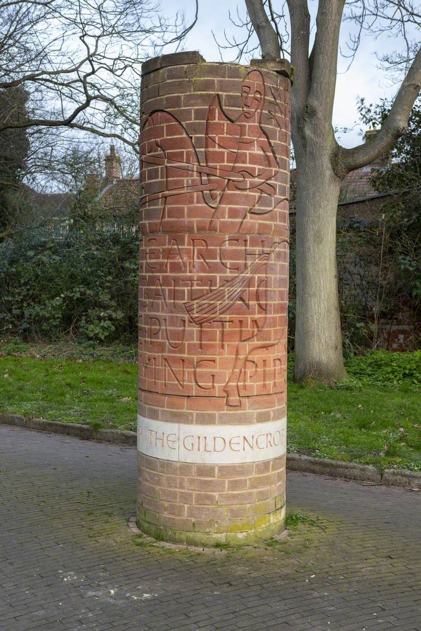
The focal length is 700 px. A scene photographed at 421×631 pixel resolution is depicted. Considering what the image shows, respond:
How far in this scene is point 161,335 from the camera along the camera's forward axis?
514 centimetres

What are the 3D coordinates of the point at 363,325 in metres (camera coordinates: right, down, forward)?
(3.00, 0.20, 13.69)

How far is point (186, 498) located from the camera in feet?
16.6

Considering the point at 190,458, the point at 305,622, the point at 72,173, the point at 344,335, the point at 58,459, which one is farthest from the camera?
the point at 72,173

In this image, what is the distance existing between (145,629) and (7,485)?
3199mm

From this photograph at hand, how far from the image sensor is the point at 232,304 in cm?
500

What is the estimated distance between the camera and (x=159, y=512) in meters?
5.20

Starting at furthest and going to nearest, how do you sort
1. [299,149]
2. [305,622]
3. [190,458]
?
[299,149], [190,458], [305,622]

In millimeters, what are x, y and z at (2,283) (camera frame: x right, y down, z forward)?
(-5168, -790, 17312)

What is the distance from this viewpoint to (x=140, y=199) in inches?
212

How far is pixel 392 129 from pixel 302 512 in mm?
6922

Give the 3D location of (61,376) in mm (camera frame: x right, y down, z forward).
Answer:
(-2639, 1085, 12336)

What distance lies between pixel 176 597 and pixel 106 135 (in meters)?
13.7

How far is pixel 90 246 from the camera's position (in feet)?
54.6

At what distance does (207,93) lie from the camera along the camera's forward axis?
4.95 m

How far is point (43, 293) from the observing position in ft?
54.9

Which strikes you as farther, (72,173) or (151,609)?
(72,173)

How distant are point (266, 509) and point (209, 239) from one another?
2.05 m

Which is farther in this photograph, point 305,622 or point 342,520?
point 342,520

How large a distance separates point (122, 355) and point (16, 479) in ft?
26.0

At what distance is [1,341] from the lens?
16.5 metres

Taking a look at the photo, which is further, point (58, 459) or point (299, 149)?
point (299, 149)

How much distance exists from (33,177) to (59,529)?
17412mm
